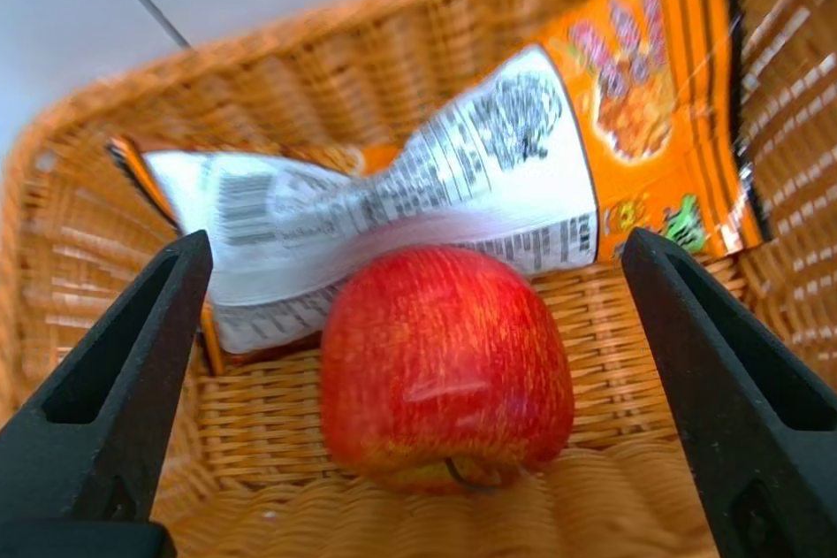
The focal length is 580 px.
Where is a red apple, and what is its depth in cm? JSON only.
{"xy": [445, 368], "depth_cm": 15.8}
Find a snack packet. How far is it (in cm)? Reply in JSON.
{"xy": [574, 153], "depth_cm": 17.9}
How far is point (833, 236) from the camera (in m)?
0.168
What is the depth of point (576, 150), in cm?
17.9
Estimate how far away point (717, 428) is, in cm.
8.6
